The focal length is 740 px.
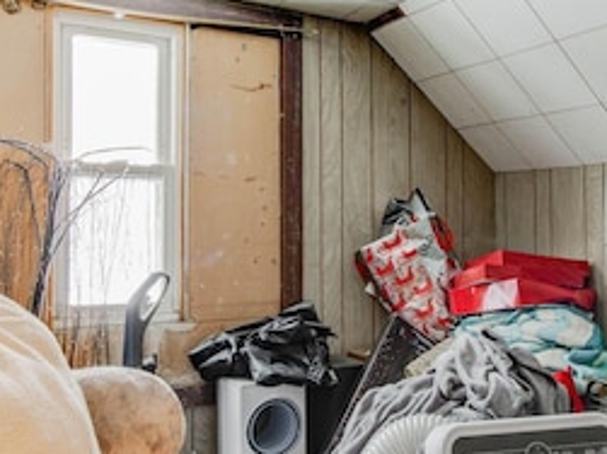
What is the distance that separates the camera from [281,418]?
9.78 ft

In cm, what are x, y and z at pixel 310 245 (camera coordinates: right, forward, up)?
(4, 340, -8)

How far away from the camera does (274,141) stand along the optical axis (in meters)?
3.34

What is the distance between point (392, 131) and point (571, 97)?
0.92 meters

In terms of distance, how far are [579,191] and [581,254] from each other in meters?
0.28

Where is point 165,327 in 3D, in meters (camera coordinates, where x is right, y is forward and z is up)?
(-0.57, 3.14, -0.42)

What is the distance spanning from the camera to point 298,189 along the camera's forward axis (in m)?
3.36

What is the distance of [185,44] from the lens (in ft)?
10.4

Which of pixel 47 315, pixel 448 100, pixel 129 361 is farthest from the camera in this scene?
pixel 448 100

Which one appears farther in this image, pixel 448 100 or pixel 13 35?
pixel 448 100

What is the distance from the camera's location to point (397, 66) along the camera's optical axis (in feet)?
11.7

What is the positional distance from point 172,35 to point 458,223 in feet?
5.36

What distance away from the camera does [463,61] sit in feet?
10.4

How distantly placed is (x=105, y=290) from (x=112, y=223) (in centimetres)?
27

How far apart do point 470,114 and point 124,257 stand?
1.71 m

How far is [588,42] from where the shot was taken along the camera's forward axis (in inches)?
102

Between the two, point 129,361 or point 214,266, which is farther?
point 214,266

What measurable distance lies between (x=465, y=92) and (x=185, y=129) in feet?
4.21

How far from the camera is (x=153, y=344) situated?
3.12 metres

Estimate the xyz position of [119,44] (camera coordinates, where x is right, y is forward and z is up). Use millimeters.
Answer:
(-761, 3143, 766)

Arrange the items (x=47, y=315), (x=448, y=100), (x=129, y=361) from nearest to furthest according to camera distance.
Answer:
(x=129, y=361) < (x=47, y=315) < (x=448, y=100)

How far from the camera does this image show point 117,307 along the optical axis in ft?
9.95
